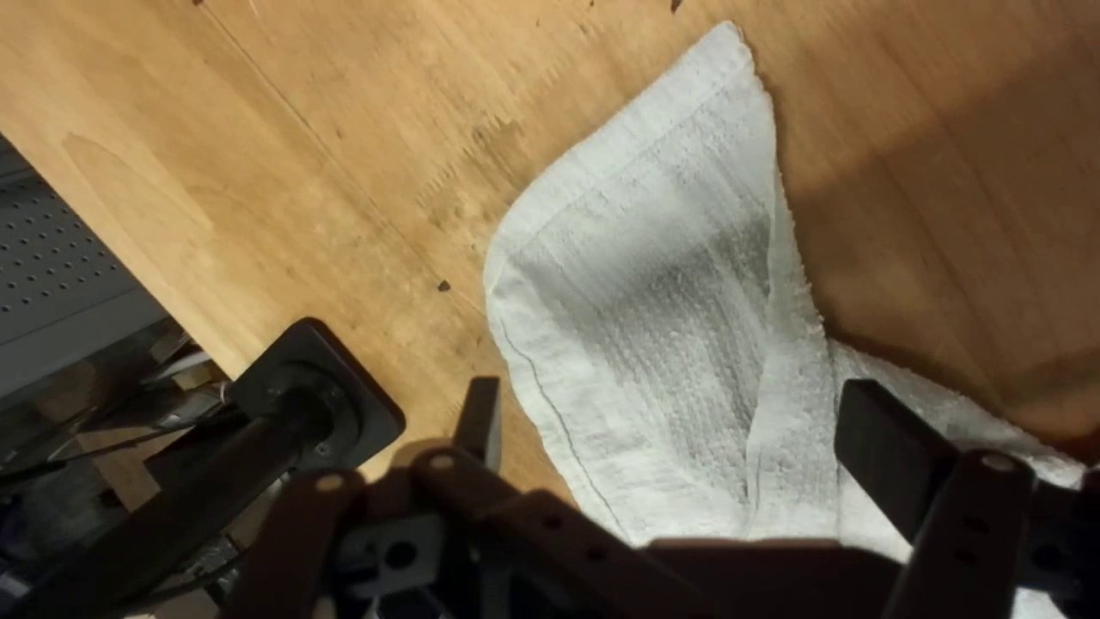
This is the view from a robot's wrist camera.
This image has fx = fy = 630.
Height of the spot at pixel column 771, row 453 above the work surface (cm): 2.7
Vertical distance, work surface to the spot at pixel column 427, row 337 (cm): 0.0
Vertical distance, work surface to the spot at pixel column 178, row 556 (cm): 10.6
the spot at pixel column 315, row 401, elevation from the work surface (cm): 1.7
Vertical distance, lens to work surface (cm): 22.8
